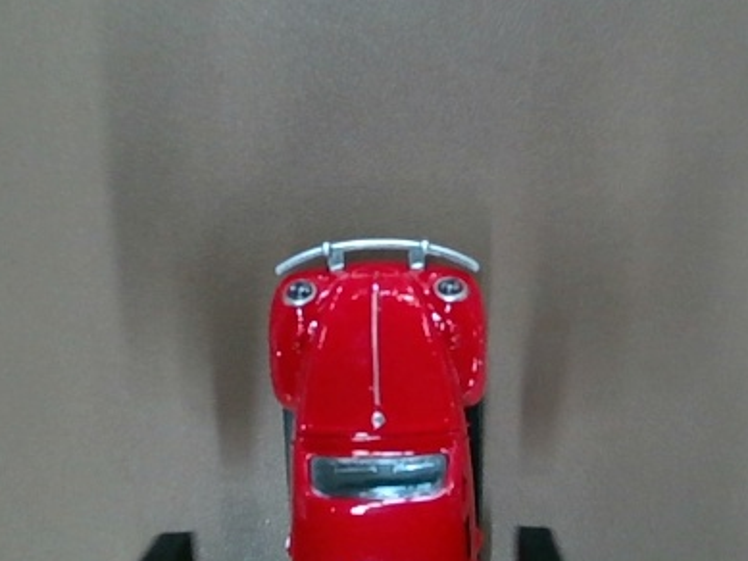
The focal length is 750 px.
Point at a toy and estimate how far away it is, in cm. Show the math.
Position in the image: (379, 339)
Edges: (289, 483), (479, 483)
Size in the image = 479 - 289 = 190 px
Real size ≈ 3.7 cm
Distance from the camera = focal length * real size / size in the image = 750 * 3.7 / 190 = 14.6 cm
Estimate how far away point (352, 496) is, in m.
0.139
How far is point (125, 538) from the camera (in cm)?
17.8
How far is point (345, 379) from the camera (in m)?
0.139
